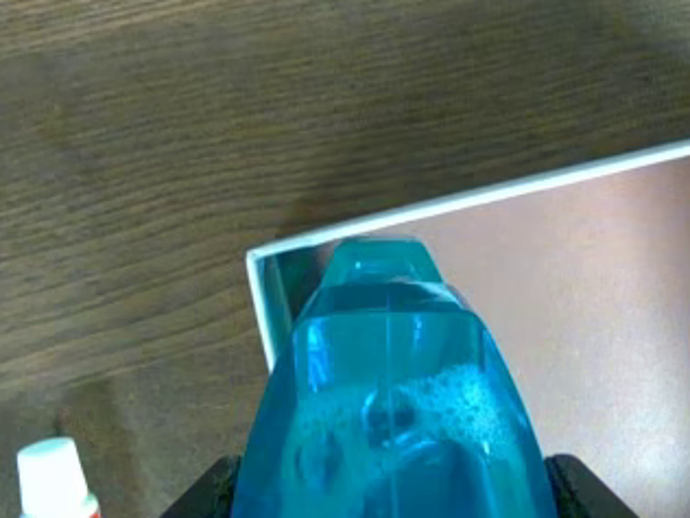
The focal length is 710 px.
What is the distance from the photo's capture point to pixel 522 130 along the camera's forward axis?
9.36 inches

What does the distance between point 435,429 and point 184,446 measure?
0.180 m

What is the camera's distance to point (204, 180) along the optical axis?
235mm

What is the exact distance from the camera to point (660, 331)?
243 millimetres

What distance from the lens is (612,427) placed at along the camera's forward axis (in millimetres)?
243

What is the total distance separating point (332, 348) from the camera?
81 millimetres

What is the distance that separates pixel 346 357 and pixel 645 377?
0.646 ft

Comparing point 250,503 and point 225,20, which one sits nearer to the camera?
point 250,503

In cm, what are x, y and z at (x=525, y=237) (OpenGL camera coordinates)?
(6.2, 0.8, -24.0)

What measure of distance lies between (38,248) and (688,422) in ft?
0.751

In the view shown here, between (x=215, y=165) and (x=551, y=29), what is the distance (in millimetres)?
123

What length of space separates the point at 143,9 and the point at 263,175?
0.066 m

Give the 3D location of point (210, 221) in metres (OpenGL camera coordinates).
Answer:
(-0.043, 0.012, -0.236)

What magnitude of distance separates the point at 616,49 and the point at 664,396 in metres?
0.124

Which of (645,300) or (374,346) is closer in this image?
(374,346)

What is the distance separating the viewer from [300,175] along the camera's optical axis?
236mm

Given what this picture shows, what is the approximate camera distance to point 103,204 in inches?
9.25

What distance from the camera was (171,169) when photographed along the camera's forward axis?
0.235 m

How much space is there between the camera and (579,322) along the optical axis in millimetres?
242

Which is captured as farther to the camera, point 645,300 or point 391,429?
point 645,300

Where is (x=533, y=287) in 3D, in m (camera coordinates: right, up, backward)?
(0.065, -0.010, -0.241)
